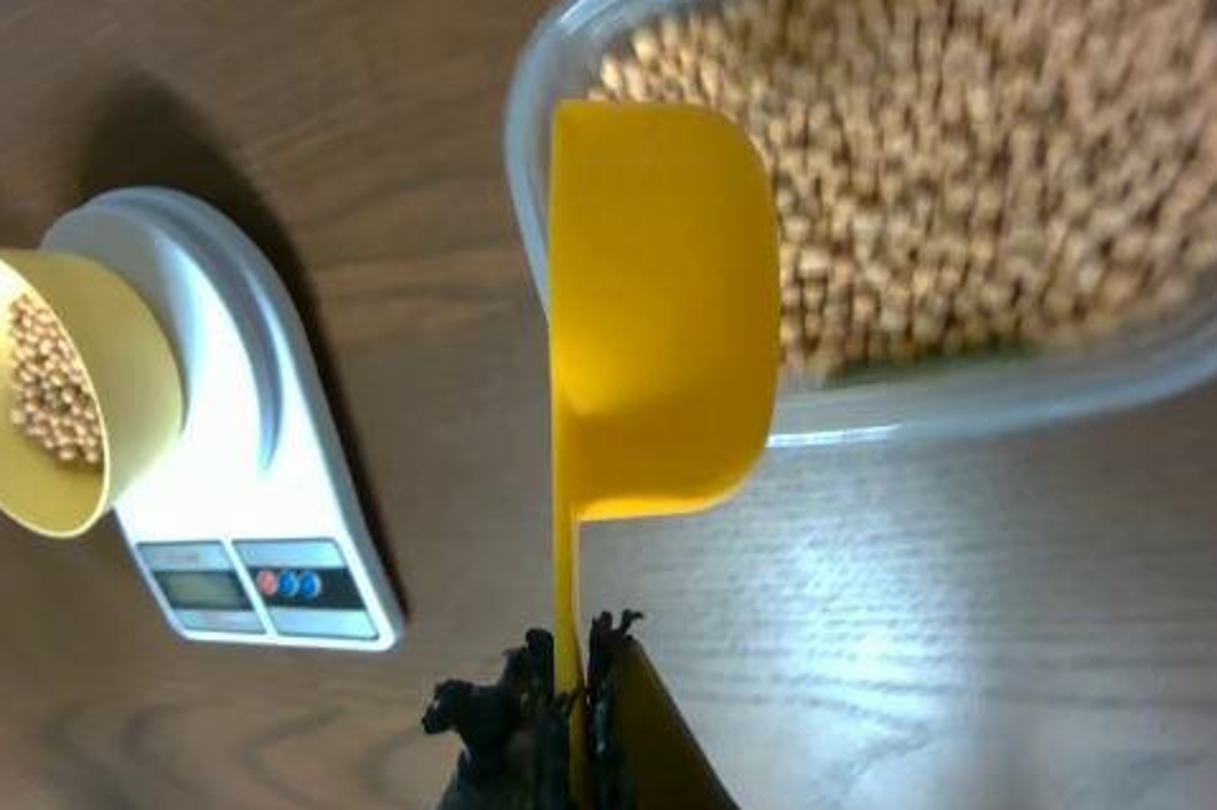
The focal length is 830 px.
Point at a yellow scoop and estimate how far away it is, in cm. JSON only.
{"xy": [666, 295], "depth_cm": 10.1}
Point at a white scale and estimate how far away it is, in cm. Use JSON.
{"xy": [242, 516], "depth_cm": 37.4}
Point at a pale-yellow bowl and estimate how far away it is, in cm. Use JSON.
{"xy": [57, 496], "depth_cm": 35.3}
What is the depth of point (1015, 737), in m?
0.273
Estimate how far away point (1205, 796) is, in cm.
25.2
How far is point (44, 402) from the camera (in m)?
0.362
